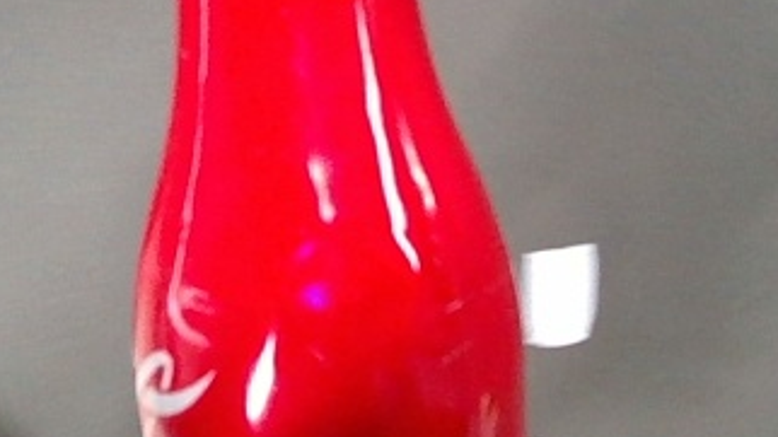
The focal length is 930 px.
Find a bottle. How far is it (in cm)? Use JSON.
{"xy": [329, 368], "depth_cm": 10.6}
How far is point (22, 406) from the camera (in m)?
0.264
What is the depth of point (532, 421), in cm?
26.5
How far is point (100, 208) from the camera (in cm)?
25.1
